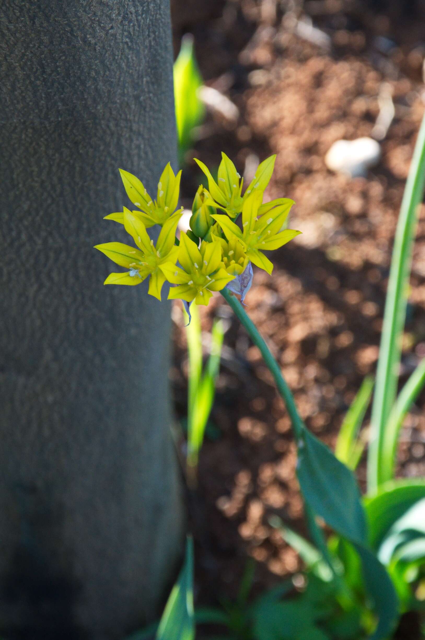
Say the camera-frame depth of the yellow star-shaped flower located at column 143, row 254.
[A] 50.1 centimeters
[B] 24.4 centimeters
B

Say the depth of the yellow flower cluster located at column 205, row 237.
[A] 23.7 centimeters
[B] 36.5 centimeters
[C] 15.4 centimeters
A

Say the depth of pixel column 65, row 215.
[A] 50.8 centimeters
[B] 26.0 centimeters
B

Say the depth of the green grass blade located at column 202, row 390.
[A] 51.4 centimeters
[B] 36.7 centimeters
B

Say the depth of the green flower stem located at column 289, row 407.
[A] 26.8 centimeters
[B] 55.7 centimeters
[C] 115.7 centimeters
A

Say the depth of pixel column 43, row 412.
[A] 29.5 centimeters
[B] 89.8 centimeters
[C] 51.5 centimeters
A

